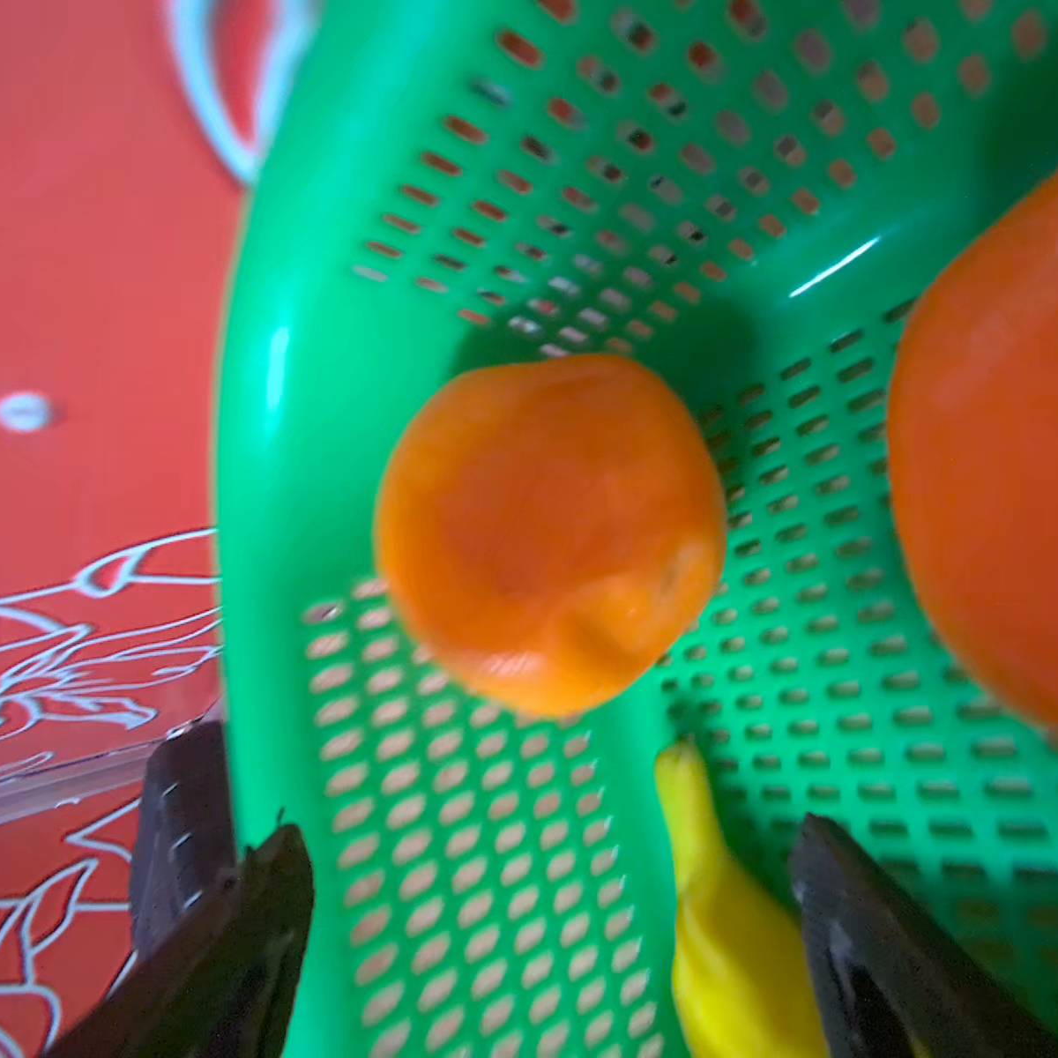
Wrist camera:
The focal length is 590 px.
Question: With 12 o'clock as straight ahead, which is closer to the direction of the green basket at (690, 185) for a viewer at the camera looking where it looks: 9 o'clock or 3 o'clock?
A) 3 o'clock
B) 9 o'clock
Answer: A

Question: If you were aiming the camera, would you swing it left or right to put the green basket at (690, 185) dead centre?
A) right
B) left
Answer: A

